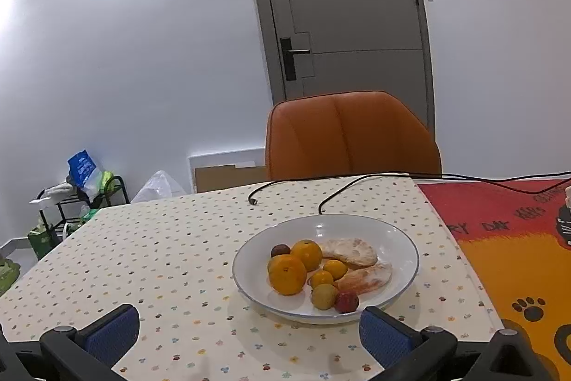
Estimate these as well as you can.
In this photo, the way the smaller orange fruit at 305,250 must go, left or right, to reach the white plate at 395,248 is right.
Which way the white plate at 395,248 moves to reach the plastic-wrapped pale orange fruit at 287,273, left or right in the image: left.
Seen from the camera, the offset of the smaller orange fruit at 305,250 from the brown round fruit at 346,302 is 1 inch left, 2 inches up and 3 inches forward.
